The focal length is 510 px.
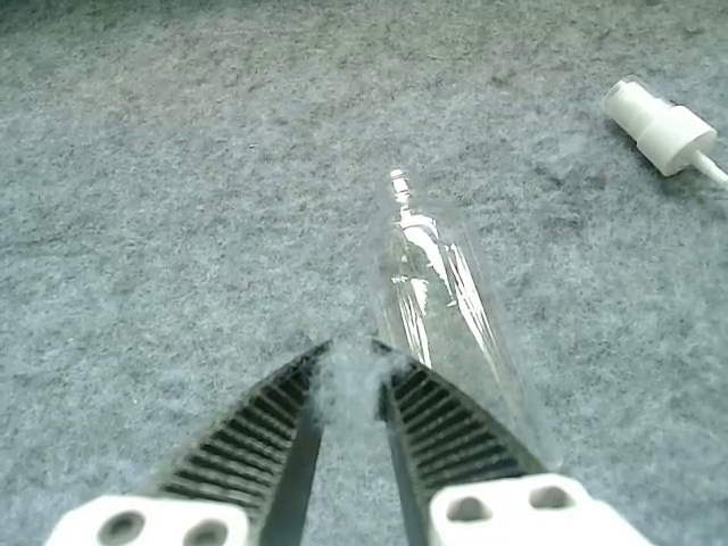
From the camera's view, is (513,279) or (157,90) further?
(157,90)

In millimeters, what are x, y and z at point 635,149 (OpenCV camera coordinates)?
(114, -52, 217)

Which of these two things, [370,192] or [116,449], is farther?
[370,192]

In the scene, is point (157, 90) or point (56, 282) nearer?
point (56, 282)

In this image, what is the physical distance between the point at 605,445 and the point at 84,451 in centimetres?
18.0

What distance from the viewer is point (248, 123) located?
246mm

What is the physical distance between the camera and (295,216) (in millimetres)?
220

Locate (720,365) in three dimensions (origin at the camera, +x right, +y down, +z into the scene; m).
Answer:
(0.122, 0.032, 0.176)

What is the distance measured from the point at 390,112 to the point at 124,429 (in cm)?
17.3

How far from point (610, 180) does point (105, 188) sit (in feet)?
0.73

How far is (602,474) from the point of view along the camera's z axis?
6.51 inches

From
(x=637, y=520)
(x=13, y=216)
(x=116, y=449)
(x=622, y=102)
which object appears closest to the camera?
(x=637, y=520)

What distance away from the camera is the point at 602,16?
0.25 m

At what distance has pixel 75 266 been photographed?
22.0cm

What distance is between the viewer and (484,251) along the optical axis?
0.20m

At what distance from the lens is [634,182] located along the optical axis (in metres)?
0.21

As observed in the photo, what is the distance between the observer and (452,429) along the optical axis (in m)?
0.10

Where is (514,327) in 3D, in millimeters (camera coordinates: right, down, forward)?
(56, 20, 189)

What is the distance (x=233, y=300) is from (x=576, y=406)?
0.13m

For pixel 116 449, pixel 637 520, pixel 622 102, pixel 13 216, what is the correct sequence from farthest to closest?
pixel 13 216, pixel 622 102, pixel 116 449, pixel 637 520

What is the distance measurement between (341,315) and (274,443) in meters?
0.10

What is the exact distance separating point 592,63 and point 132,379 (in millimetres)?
243

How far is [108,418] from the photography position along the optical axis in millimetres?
190
